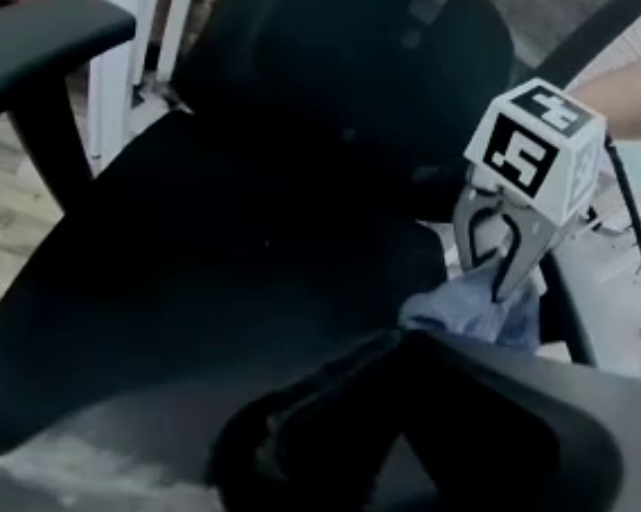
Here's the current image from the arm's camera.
Which one is more in the foreground, the surface at (405, 129) or the chair located at (179, 294)?
chair located at (179, 294)

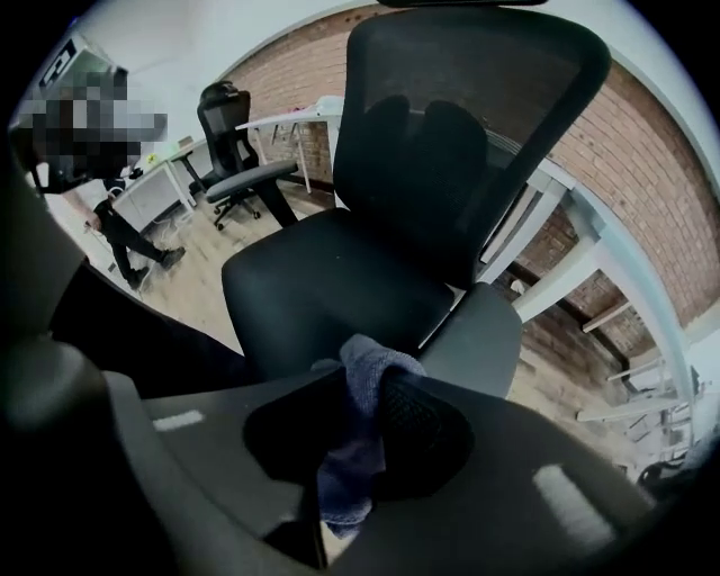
Which one is more in the foreground, the surface at (489, 204) or the surface at (377, 294)?
surface at (489, 204)

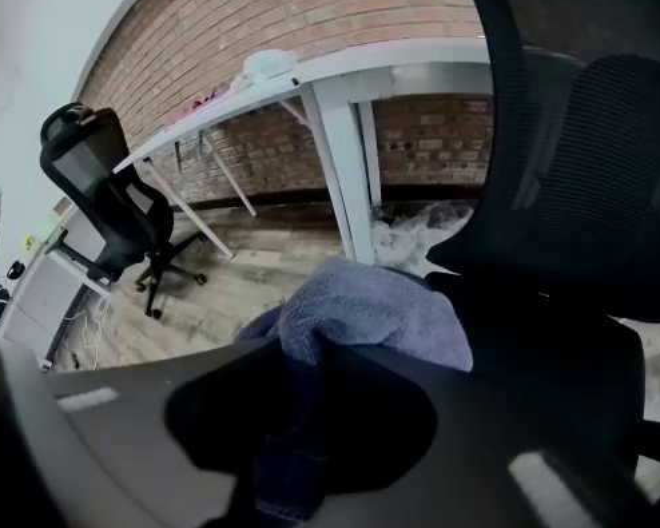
Which one is more in the foreground, the surface at (354, 313) or the surface at (122, 198)?
surface at (354, 313)

